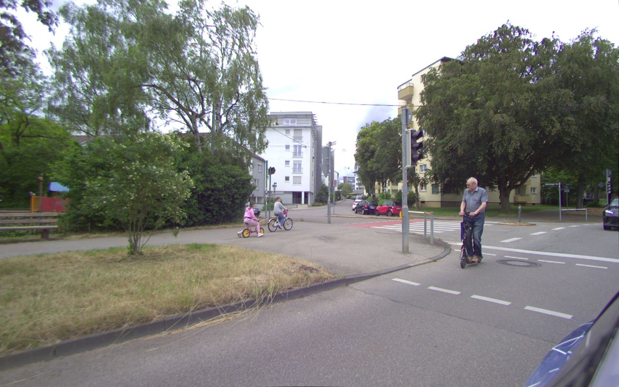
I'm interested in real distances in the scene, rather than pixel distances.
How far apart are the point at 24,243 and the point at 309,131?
52137 mm

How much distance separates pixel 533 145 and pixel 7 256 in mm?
34303

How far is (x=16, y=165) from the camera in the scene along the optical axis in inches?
851

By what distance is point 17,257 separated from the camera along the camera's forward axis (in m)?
6.93

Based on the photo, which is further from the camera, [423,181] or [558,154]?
[423,181]

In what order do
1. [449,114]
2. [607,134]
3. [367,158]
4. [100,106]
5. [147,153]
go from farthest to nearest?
[367,158] > [449,114] > [607,134] > [100,106] > [147,153]

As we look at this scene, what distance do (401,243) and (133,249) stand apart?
23.3ft

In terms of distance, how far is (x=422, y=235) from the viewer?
37.0ft

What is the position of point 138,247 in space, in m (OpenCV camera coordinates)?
(-4.36, 1.46, 8.35)

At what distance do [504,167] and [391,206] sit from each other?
33.8ft

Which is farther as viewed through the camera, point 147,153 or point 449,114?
point 449,114

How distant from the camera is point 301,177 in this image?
59528mm

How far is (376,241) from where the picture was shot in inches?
375

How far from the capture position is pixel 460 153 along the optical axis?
29404 mm

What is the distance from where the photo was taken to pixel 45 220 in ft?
35.5

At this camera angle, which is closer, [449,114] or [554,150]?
[554,150]

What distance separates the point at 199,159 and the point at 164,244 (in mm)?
7148

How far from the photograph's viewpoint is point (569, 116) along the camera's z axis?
2435 centimetres

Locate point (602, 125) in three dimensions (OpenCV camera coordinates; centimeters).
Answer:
(2349, -490, 2530)

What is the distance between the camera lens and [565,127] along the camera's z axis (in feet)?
81.2

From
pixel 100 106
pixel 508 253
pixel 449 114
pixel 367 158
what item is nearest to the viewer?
pixel 508 253

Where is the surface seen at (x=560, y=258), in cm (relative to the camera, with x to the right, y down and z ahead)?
(595, 153, 746)

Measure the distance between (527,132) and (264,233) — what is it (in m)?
24.0
